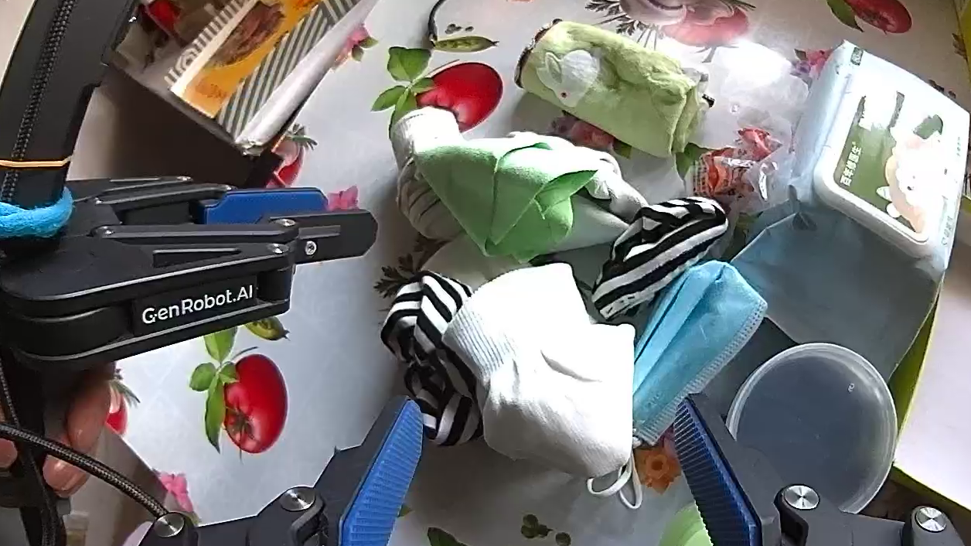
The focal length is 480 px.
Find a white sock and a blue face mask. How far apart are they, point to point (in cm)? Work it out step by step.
White sock: pixel (551, 373), depth ~ 17.2 cm
Blue face mask: pixel (710, 309), depth ~ 18.1 cm
Offset across the image ~ 6.7 cm
Depth offset = 18.1 - 17.2 = 0.9 cm
Total distance = sqrt(offset across the image**2 + depth offset**2) = sqrt(6.7**2 + 0.9**2) = 6.8 cm
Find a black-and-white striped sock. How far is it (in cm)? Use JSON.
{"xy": [667, 237], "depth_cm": 20.0}
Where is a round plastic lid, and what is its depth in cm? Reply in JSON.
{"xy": [817, 411], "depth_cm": 15.0}
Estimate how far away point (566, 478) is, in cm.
21.7
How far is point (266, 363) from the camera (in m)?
0.278
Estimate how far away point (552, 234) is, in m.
0.215
